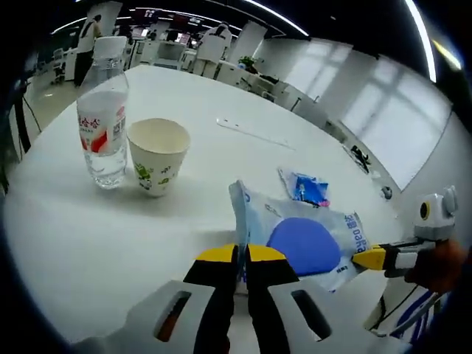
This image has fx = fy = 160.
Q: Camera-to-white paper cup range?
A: ~174 mm
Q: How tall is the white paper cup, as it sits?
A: ~81 mm
